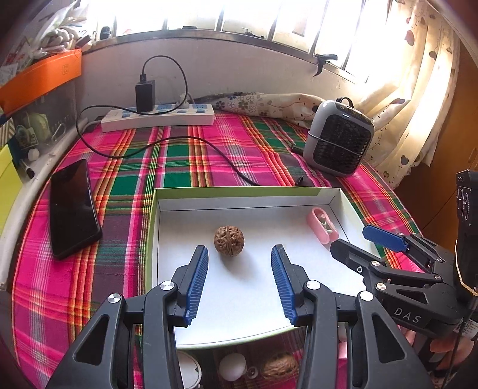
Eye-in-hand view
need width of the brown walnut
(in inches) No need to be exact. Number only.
1

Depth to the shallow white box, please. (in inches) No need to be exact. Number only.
8

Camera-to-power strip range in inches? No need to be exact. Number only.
13

